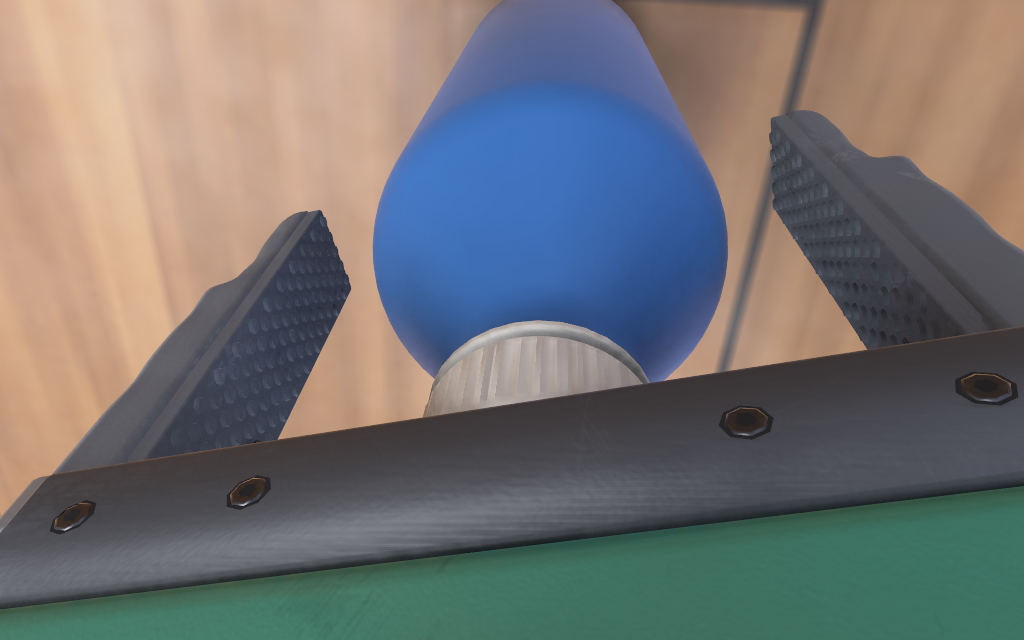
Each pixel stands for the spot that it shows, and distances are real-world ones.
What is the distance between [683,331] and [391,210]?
5.6cm

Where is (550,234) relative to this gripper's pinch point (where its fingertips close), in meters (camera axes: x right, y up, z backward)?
(-0.002, -0.015, 0.074)

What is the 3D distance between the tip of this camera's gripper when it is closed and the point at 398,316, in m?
0.064

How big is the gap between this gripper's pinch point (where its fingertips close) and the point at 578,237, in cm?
7.5

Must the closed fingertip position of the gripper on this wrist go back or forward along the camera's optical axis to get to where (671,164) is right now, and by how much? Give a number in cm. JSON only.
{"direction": "back", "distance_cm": 6.1}

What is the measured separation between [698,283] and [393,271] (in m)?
0.053

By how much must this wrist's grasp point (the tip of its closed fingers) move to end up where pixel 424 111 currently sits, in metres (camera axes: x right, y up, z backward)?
(-0.042, 0.054, -0.101)

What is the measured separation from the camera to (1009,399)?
0.205 ft

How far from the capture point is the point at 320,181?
0.302 metres

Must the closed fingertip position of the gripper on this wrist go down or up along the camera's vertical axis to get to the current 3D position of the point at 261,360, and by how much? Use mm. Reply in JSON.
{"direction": "down", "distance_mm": 36}

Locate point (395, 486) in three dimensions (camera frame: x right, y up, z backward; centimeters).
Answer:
(-1.1, -1.6, -7.1)

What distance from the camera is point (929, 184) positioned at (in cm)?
12.2

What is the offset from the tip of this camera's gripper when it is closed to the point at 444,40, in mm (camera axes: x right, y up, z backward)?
(-33, 76, -87)

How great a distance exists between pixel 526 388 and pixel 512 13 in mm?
158

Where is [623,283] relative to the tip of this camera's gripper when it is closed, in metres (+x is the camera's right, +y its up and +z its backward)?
(0.009, -0.022, 0.074)

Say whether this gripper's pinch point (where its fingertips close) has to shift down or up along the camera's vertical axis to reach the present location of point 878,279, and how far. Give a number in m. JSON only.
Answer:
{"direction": "down", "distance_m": 0.021}

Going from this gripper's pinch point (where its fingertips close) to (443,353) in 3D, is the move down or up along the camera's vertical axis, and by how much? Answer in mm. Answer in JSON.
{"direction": "down", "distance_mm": 33}

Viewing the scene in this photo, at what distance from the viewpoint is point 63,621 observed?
6.5 centimetres

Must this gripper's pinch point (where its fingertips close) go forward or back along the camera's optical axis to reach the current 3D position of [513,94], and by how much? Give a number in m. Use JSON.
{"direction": "back", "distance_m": 0.059}

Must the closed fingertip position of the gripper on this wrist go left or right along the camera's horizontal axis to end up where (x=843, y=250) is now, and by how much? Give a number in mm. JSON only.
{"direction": "right", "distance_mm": 50}
